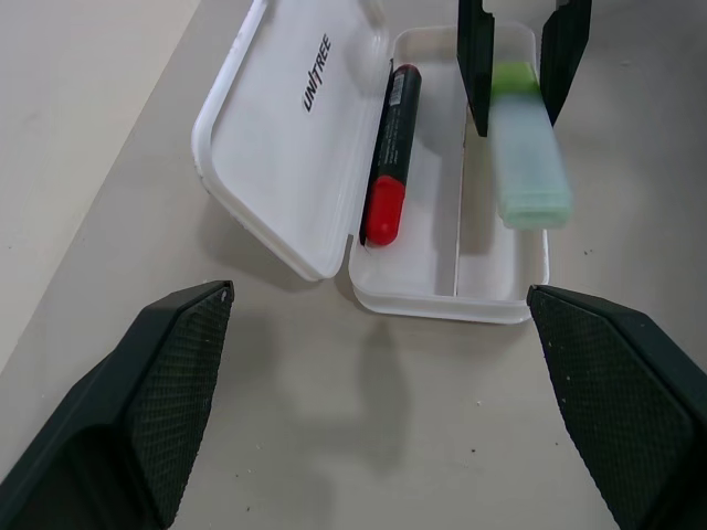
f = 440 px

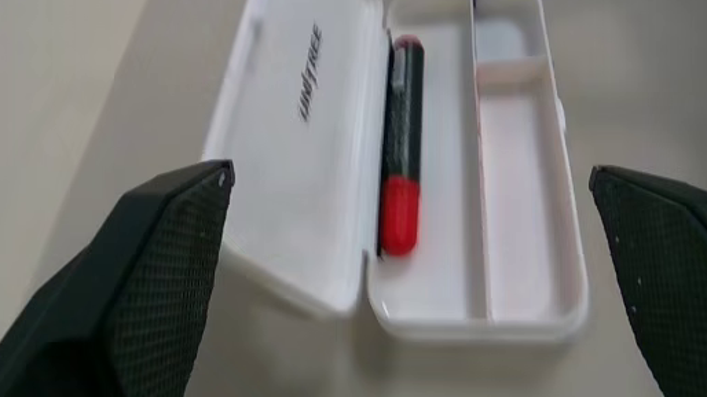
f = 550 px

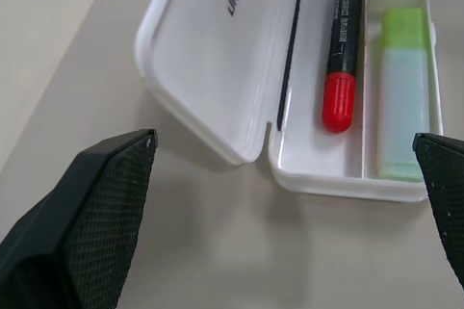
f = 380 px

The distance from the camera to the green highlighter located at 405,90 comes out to 202 mm.
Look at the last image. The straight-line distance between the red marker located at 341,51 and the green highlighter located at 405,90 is 41 mm.
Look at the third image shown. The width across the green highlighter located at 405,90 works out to 24 mm.
